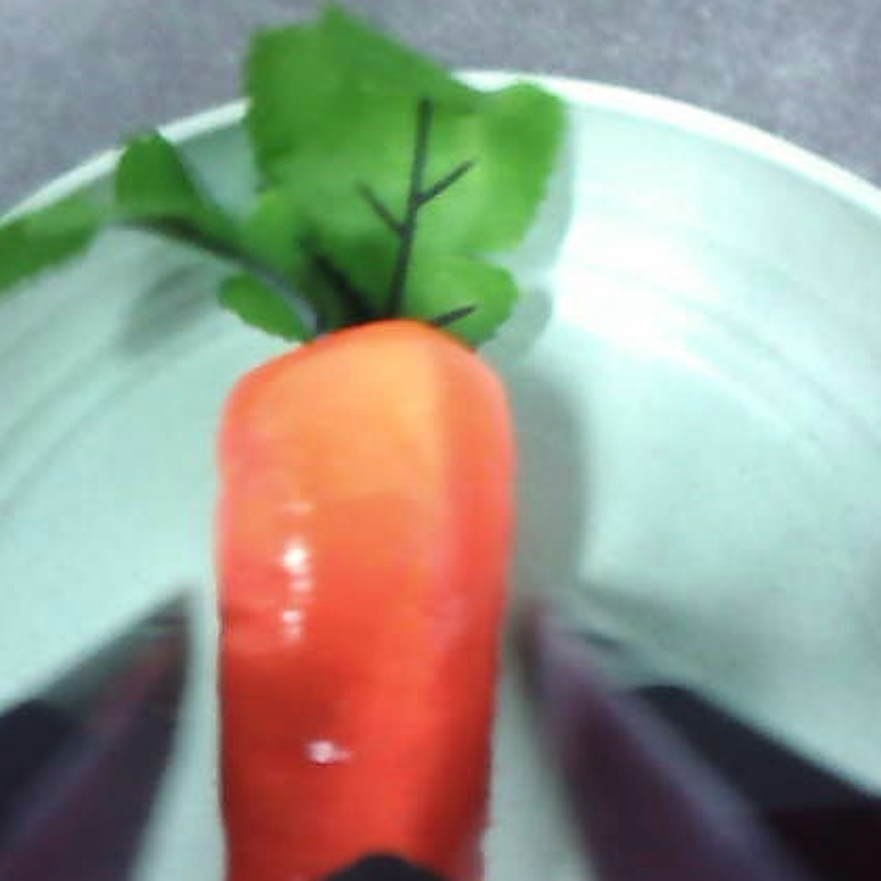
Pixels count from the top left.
What is the up/down distance the TCP must travel in the tool frame to align with the carrot at (366, 443) in centimeters? You need 3.3 centimeters up.
how far do the fingers have to go forward to get to the green plate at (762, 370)
In centimeters, please. 1.9 centimeters along the approach axis.
to point at the green plate how must the gripper move in left right and up down
In centimeters, please. Move 5.9 centimeters to the right and 3.0 centimeters up to align with the green plate.
Give me the range from the camera to the carrot at (366, 443). In centimeters, please. It's about 10.6 centimeters away.
